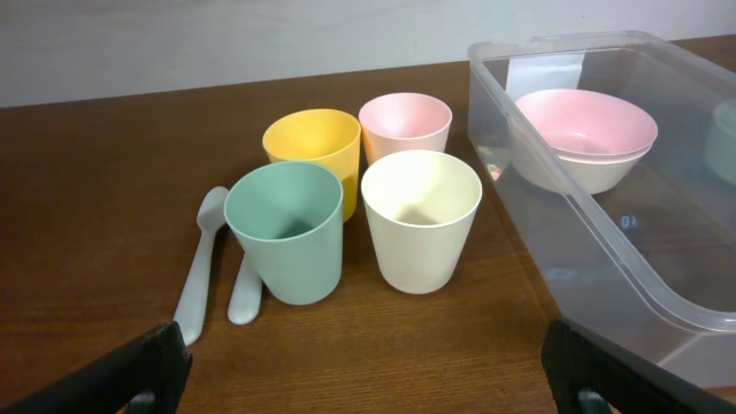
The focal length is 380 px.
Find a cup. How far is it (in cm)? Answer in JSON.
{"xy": [422, 189], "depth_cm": 27.8}
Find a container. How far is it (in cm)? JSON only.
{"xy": [648, 286], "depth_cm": 16.4}
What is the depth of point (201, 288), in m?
0.284
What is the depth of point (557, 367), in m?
0.090
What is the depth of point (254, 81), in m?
0.585
